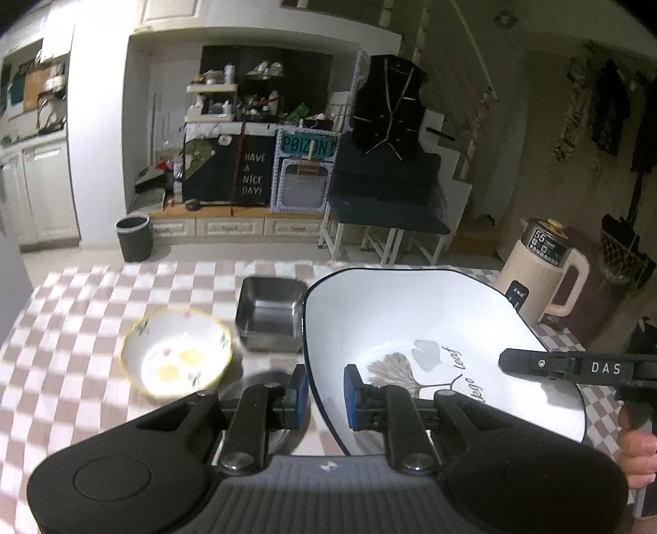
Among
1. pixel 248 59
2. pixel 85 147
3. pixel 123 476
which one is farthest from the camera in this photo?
pixel 248 59

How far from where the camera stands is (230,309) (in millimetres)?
486

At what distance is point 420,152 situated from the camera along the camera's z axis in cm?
191.7

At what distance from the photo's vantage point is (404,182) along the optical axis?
2.032 m

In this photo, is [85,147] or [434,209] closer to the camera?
[85,147]

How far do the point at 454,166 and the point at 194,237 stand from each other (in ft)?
6.573

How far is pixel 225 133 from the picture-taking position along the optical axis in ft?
5.541

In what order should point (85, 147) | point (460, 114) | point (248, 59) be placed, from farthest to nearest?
point (460, 114)
point (248, 59)
point (85, 147)

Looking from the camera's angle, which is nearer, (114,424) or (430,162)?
(114,424)

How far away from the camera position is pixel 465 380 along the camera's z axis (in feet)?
0.638

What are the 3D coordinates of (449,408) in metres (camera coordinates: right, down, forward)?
(0.037, 0.033, 0.083)

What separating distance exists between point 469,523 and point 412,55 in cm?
228.0

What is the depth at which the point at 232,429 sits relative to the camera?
2.92 inches

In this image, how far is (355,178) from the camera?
1951mm

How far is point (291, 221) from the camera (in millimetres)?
2114

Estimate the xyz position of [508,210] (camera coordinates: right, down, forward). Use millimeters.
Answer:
(1824, -908, 2633)

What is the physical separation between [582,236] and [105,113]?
11.558ft

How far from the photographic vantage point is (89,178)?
1478 mm

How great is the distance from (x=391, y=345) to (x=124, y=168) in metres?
2.134

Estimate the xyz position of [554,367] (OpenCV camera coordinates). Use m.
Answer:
(0.169, 0.050, 0.180)

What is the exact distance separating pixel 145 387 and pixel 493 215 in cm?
325.4

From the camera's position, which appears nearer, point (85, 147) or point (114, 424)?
point (114, 424)

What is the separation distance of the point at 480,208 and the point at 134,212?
9.953 feet
